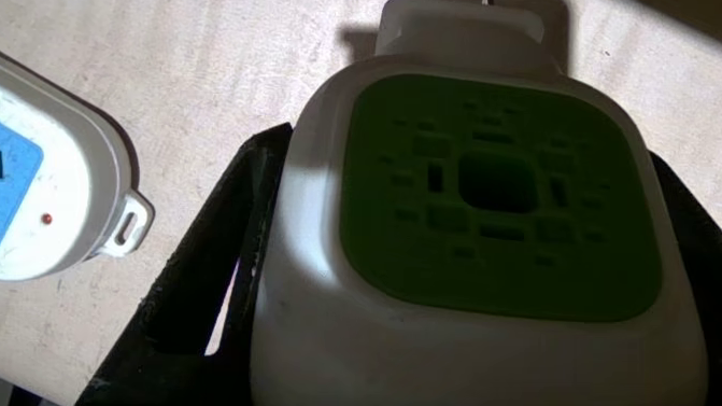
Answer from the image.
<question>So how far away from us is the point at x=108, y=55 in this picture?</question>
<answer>0.224 meters or so.</answer>
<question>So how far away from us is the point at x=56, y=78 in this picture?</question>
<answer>0.227 meters or so.</answer>
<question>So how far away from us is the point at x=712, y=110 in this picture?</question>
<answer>0.201 meters or so.</answer>
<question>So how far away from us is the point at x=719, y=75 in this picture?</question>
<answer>0.200 meters or so.</answer>
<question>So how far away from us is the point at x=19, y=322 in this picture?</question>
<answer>0.236 meters or so.</answer>
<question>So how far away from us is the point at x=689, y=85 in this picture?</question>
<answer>0.201 meters or so.</answer>
